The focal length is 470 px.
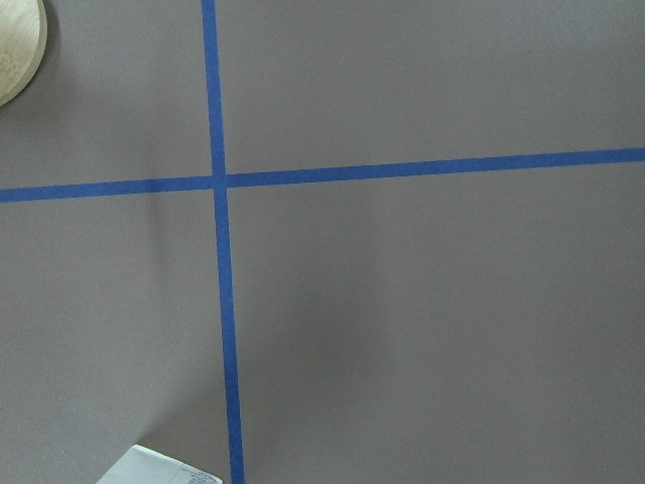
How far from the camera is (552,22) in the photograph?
0.35 metres

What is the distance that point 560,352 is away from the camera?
350 mm

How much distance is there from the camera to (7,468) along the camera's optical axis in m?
0.36

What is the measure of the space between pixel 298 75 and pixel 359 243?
135 mm

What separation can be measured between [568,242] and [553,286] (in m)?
0.04

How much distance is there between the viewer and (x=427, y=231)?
352 millimetres

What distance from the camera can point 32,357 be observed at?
360mm

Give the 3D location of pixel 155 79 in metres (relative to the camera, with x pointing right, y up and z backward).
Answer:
(-0.127, 0.126, -0.357)

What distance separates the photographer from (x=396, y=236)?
13.89 inches

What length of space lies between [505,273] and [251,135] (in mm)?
217

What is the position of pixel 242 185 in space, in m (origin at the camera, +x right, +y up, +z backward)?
(-0.061, 0.045, -0.356)

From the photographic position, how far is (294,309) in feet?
1.16

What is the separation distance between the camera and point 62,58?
35.9 cm

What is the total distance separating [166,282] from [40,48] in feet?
0.65

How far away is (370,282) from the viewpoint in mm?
353

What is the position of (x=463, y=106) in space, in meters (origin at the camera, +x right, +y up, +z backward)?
(0.105, 0.104, -0.351)

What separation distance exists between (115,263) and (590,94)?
14.95 inches

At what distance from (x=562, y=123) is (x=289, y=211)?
21.4 centimetres
